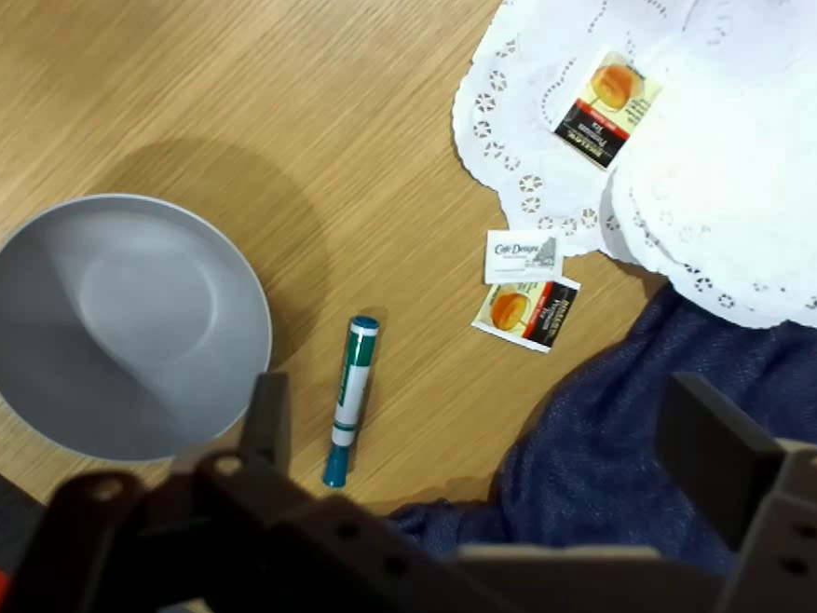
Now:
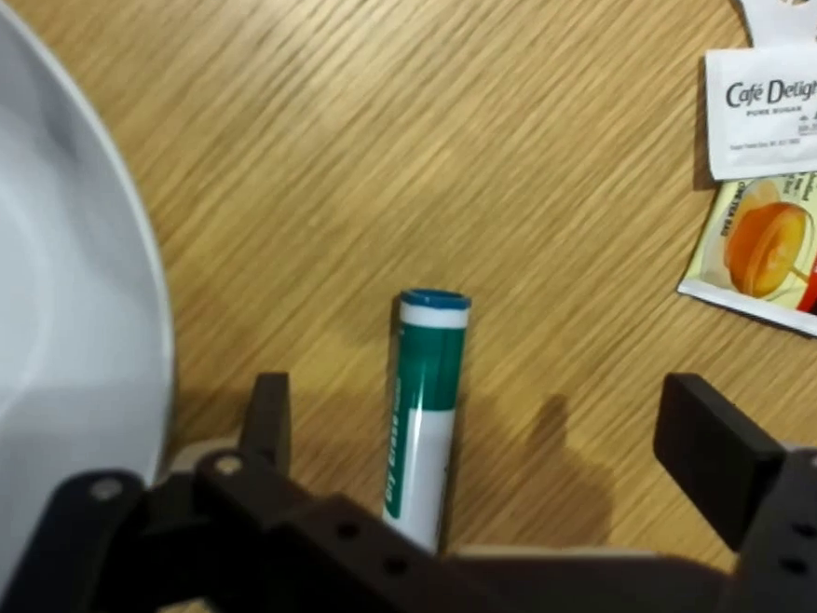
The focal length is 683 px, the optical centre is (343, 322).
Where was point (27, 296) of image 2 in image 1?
[207, 307]
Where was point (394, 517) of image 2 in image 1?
[340, 405]
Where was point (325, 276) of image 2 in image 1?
[322, 307]
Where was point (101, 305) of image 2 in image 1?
[237, 315]
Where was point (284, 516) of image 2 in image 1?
on the gripper
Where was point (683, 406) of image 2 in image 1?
on the gripper
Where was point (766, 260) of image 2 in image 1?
[508, 316]
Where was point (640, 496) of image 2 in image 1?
[448, 408]
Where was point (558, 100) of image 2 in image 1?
[424, 245]
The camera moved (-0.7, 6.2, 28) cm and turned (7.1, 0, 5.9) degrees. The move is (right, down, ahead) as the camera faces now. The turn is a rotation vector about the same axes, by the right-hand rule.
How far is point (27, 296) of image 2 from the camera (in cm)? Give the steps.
Same point in image 1: (207, 307)
Lens distortion: small
Corrected for the turn = (207, 307) rotated by (-7.1, 0, -5.9) degrees = (210, 406)
Shift in x = 210 − 27 = 183 px
Pixels from centre = 210 − 343 = -133 px
Depth = (focal length × move right − pixels from centre × move ahead) ÷ shift = (683 × (-0.7) − (-133) × 28) ÷ 183 = (-478.1 − (-3724)) ÷ 183 = 3245.9 ÷ 183 = 17.7 cm
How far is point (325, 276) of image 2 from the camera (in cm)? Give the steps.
Same point in image 1: (322, 307)
Lens distortion: small
Corrected for the turn = (322, 307) rotated by (-7.1, 0, -5.9) degrees = (325, 394)
Shift in y = 394 − 276 = 118 px
Pixels from centre = 394 − 322 = 72 px
Depth = (focal length × move down − pixels from centre × move ahead) ÷ shift = (683 × 6.2 − 72 × 28) ÷ 118 = (4234.6 − 2016) ÷ 118 = 2218.6 ÷ 118 = 18.8 cm
